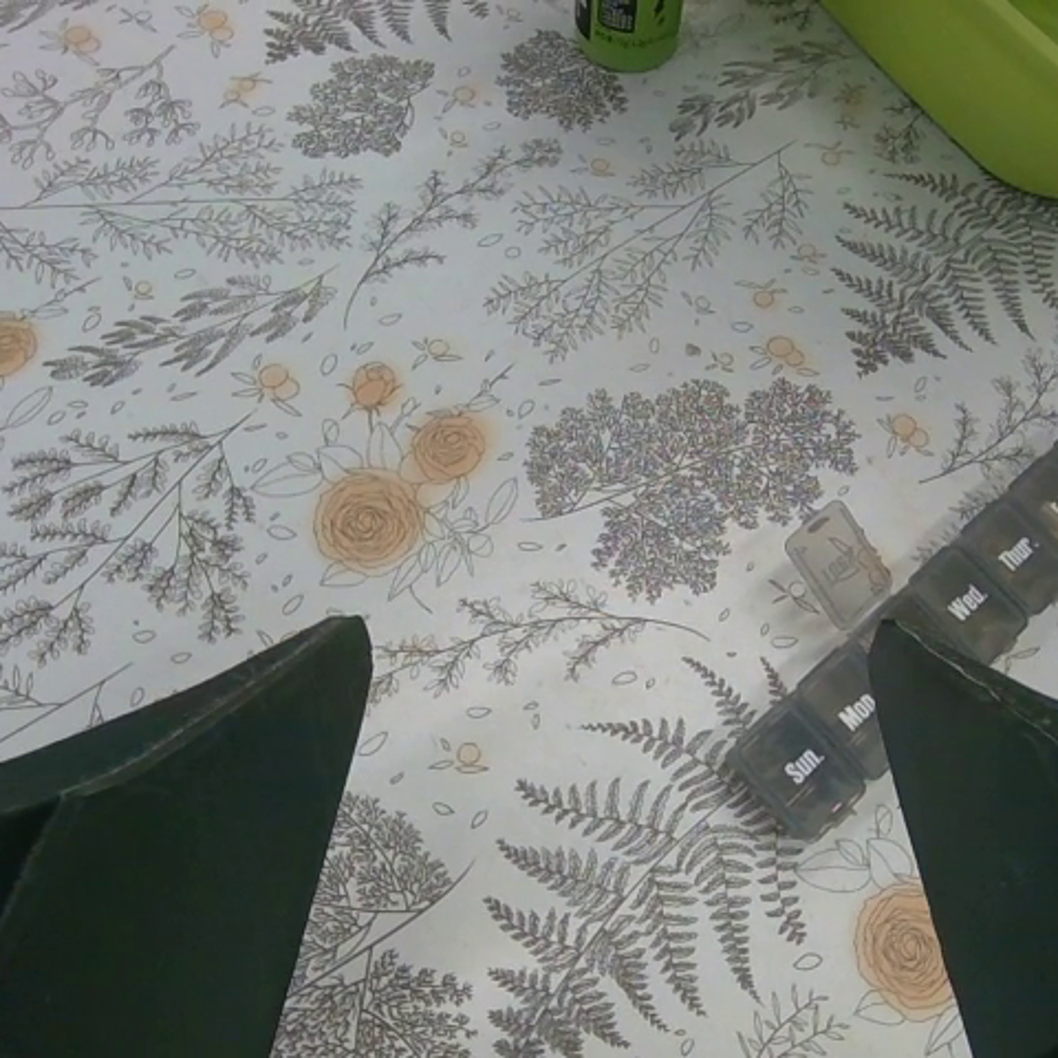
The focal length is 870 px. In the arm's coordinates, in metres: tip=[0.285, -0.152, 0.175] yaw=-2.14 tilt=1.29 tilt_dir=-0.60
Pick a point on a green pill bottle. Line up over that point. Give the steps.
Green pill bottle: at (629, 34)
Where the gripper would land: (573, 771)
Gap right in the picture ≈ 0.011 m
Gap up in the picture ≈ 0.316 m
Picture right, in the arm's axes = (cos(yaw), sin(yaw)) = (cos(-2.14), sin(-2.14)) = (-0.539, -0.842)
Picture up, in the arm's axes = (-sin(yaw), cos(yaw)) = (0.842, -0.539)
Move = gap right × picture right + gap up × picture up = 0.011 × (-0.539, -0.842) + 0.316 × (0.842, -0.539) = (0.260, -0.180) m
Goal = tip + move = (0.285, -0.152) + (0.260, -0.180) = (0.545, -0.332) m
Length of the move = √(0.260² + (-0.180)²) = 0.316 m
Lined up to begin with (within 0.02 m)? 0.316 ≥ 0.02, so no
